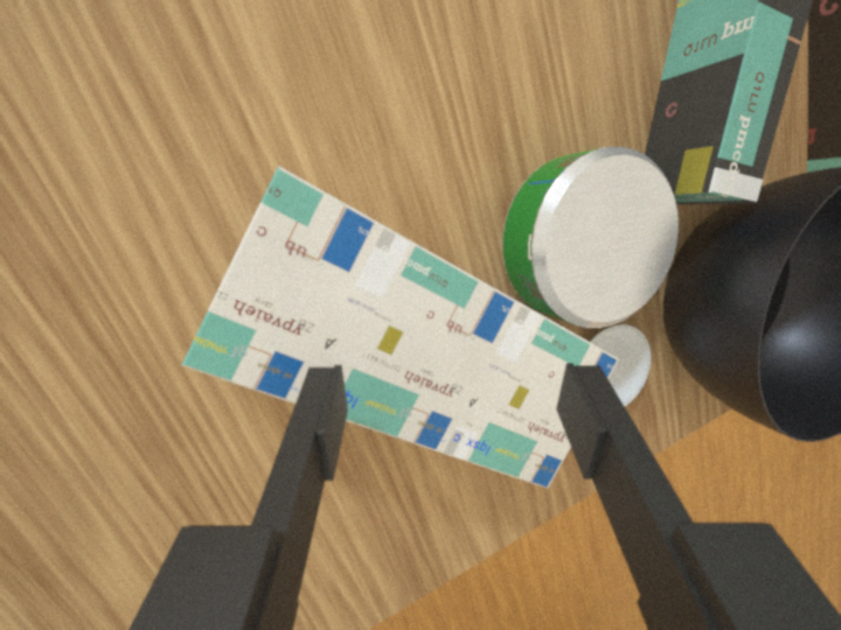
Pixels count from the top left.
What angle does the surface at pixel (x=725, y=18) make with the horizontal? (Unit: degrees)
90 deg.
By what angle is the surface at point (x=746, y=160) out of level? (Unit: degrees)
0 deg.
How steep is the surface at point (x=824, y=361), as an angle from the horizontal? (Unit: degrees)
78 deg.
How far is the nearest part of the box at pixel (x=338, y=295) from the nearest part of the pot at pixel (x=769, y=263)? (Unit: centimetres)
6.1 cm.
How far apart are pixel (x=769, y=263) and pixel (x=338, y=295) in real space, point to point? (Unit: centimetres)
19.6 cm.
